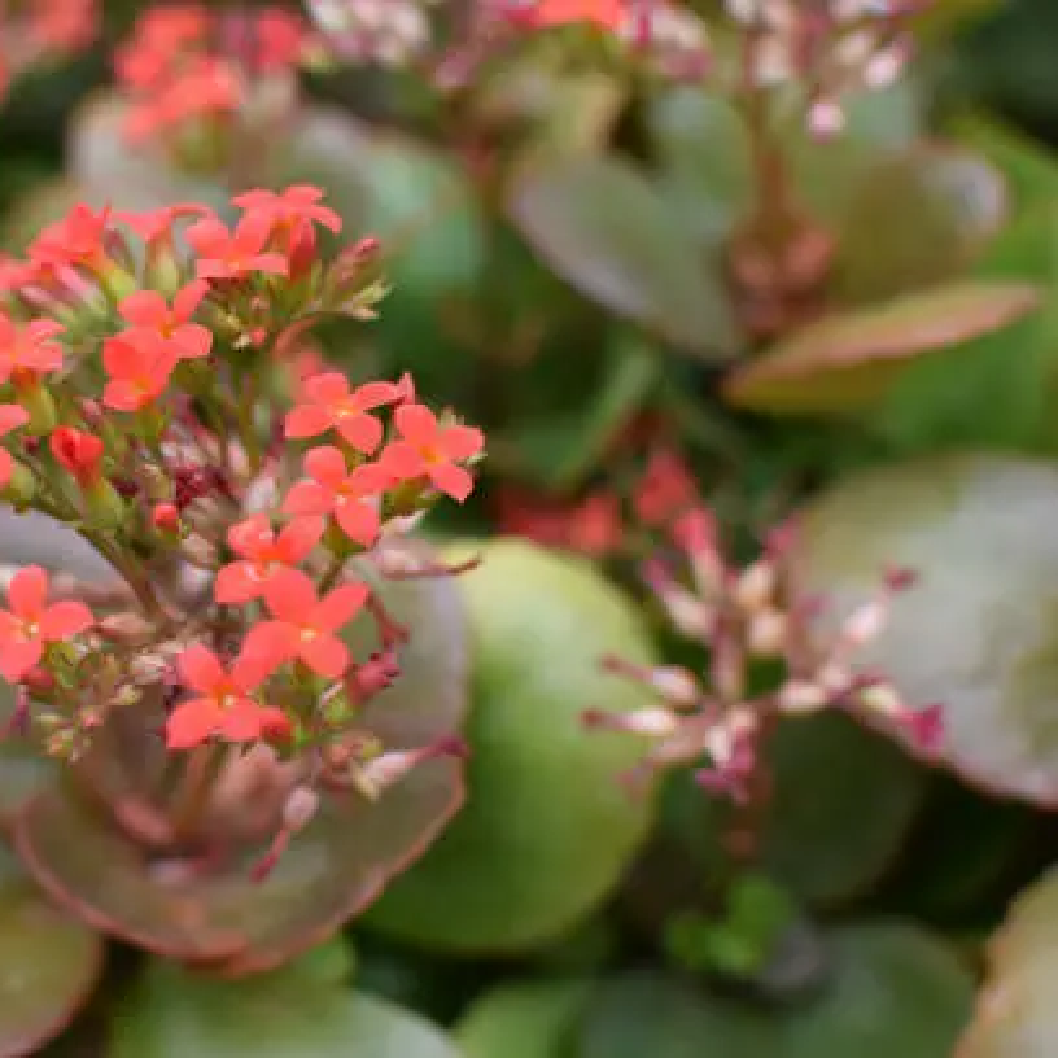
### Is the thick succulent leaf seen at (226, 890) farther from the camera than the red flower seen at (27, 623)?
Yes.

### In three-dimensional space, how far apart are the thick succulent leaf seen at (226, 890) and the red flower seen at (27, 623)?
6.7 cm.

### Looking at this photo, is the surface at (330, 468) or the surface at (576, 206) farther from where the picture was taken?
The surface at (576, 206).

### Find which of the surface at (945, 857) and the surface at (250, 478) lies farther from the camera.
The surface at (945, 857).

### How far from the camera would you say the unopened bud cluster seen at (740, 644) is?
35.8 cm.

